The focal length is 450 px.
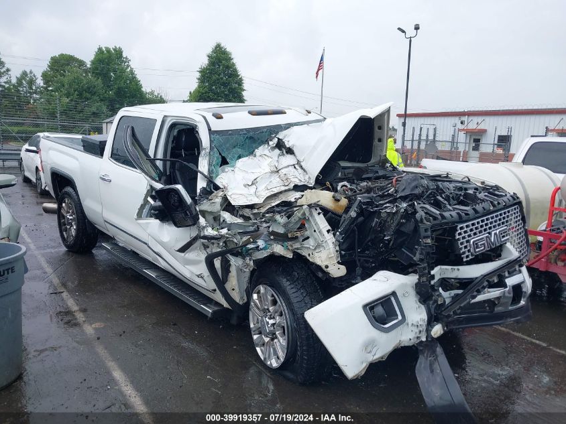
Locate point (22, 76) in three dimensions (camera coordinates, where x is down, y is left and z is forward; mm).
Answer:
(-17477, 33608, 58382)

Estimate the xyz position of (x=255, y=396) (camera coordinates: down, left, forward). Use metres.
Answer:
(1.34, 0.20, 3.29)

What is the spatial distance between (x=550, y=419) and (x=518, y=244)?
4.11ft

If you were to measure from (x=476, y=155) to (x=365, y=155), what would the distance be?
2453 centimetres

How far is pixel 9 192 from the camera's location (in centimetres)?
1187

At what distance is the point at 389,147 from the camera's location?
10.9m

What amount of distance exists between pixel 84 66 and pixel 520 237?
64.8 metres

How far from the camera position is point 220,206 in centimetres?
365

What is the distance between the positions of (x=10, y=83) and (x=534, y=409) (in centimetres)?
5845

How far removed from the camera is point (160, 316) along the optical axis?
4620 mm

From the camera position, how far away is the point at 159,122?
4.60 m

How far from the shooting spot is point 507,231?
11.0 feet

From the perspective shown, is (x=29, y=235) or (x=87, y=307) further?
(x=29, y=235)

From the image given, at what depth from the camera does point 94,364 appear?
3677 mm

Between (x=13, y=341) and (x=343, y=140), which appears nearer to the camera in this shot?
(x=13, y=341)

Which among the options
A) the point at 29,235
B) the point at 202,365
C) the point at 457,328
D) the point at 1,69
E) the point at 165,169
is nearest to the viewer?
the point at 457,328

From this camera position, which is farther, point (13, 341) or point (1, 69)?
point (1, 69)

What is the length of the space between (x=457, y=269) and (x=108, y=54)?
2372 inches

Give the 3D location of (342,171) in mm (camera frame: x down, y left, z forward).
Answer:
(-365, -539, 4110)

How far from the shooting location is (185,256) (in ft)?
13.1

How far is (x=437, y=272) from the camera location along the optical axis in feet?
9.67

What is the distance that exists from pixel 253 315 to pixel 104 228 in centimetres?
271

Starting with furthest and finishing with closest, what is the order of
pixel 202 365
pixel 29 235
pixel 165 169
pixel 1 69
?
1. pixel 1 69
2. pixel 29 235
3. pixel 165 169
4. pixel 202 365
